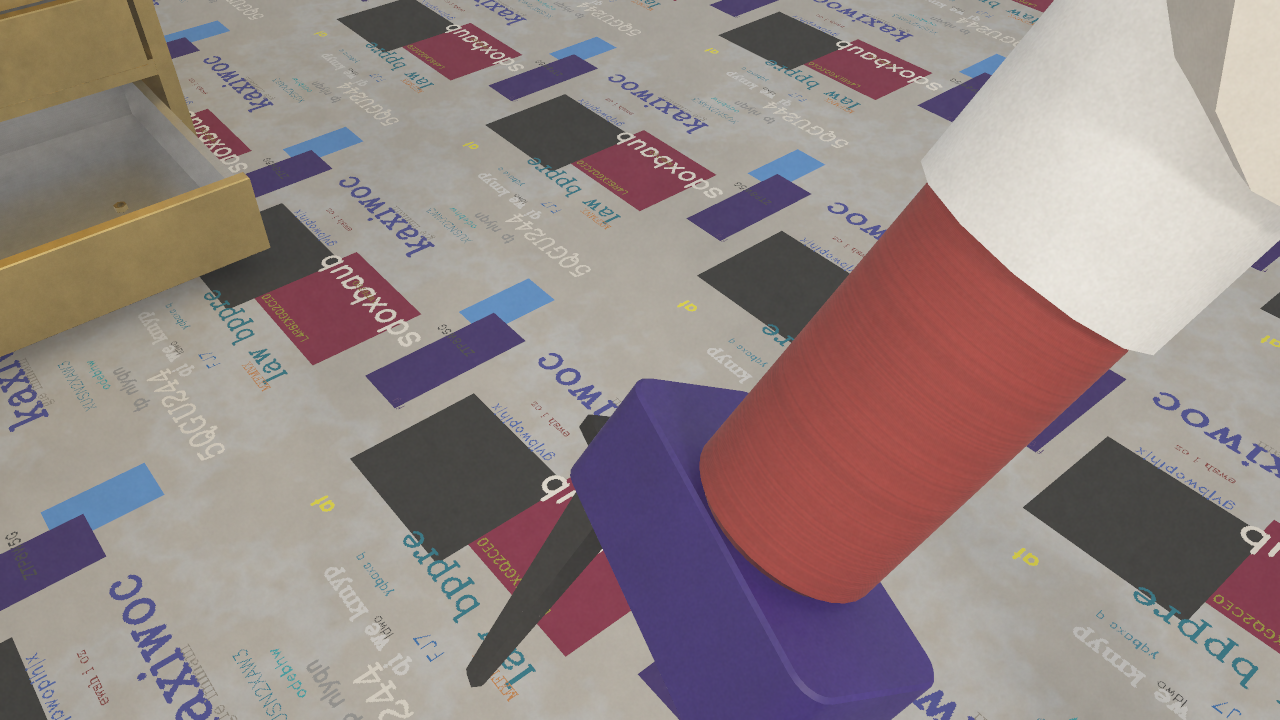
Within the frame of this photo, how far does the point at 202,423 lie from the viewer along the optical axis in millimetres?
724

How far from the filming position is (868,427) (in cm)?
18.6

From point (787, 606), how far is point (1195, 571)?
53.6cm

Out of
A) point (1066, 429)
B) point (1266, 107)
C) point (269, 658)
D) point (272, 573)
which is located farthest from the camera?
point (1066, 429)

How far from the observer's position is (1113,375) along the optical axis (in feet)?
2.50

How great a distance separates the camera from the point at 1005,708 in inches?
22.23

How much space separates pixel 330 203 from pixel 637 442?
766 mm

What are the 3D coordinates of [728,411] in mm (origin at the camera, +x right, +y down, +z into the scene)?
(21, 12, 249)

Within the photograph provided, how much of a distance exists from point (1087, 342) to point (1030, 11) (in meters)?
1.20

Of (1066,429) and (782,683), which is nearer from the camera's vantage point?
(782,683)

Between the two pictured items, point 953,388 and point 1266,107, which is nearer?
point 1266,107

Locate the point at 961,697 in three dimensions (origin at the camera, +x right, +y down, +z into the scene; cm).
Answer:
(17.9, 18.7, 56.9)

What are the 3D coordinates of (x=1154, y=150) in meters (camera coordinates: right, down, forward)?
(0.076, -0.031, 0.151)

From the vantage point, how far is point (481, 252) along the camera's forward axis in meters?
0.87

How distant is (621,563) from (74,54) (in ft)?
2.76

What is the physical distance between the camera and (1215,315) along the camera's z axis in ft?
2.66

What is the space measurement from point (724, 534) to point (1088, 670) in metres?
0.46

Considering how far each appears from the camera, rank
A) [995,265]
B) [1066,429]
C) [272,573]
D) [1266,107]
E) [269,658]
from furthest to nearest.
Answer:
[1066,429] → [272,573] → [269,658] → [995,265] → [1266,107]

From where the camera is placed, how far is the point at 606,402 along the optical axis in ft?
2.43

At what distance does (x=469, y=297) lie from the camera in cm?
82.7

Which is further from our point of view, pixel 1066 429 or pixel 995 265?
pixel 1066 429

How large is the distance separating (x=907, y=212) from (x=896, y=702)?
99 millimetres

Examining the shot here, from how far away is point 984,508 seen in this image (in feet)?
2.19
